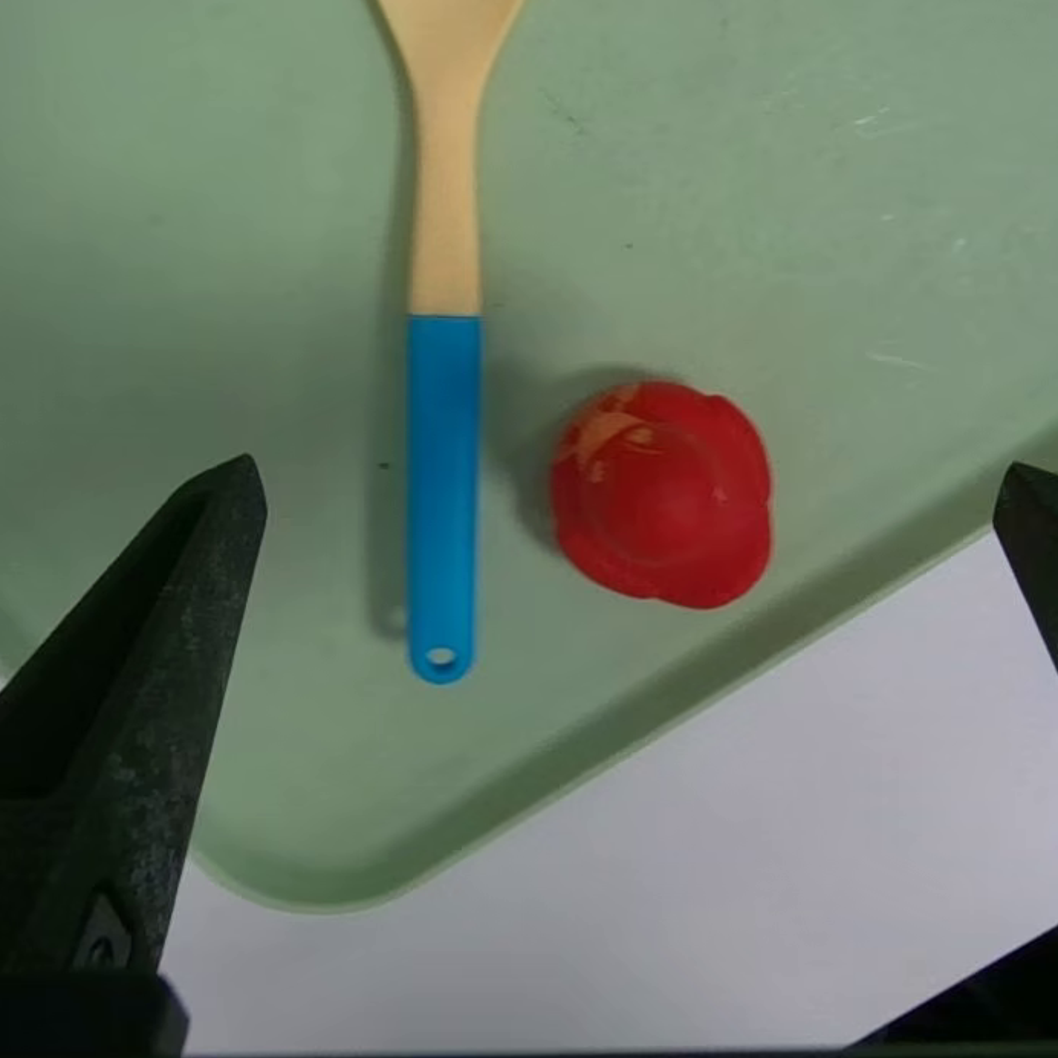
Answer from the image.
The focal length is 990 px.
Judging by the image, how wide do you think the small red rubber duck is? About 4cm
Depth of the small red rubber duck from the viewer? About 18cm
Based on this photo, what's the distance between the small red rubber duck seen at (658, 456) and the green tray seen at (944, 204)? About 9cm
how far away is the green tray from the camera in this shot About 21cm
